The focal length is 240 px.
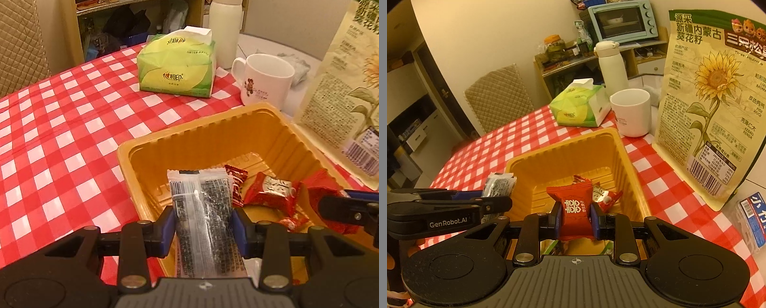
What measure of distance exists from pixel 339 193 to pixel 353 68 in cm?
23.7

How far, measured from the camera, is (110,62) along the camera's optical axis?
0.525m

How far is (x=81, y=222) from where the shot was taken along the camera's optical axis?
0.264m

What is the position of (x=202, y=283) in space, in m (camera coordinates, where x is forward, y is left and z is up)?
(0.060, -0.003, -0.036)

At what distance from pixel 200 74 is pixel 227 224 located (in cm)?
30.3

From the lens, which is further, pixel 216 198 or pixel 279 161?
pixel 279 161

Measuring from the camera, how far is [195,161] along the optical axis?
30.6 centimetres

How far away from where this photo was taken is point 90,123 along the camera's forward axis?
0.378 m

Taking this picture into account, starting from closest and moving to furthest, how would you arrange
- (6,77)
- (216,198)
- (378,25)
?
(216,198), (378,25), (6,77)

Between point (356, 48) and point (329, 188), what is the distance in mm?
252

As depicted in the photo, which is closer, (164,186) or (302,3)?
(164,186)

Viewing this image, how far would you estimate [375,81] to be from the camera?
10.31 inches

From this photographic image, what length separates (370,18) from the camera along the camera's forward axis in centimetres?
23.9

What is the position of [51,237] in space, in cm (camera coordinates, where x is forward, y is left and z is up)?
(24.6, 16.7, -10.0)

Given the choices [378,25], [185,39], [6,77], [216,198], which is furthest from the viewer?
[6,77]

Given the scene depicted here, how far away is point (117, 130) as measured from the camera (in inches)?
14.52

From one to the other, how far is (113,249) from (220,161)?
0.248 metres

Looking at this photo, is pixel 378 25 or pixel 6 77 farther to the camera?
pixel 6 77

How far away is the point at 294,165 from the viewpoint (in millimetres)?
288

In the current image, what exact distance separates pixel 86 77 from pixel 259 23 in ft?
3.394

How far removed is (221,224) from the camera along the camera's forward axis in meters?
0.142

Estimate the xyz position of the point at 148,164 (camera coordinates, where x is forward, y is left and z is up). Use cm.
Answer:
(27.2, 4.7, -1.1)

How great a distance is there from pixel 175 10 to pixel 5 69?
0.885 metres
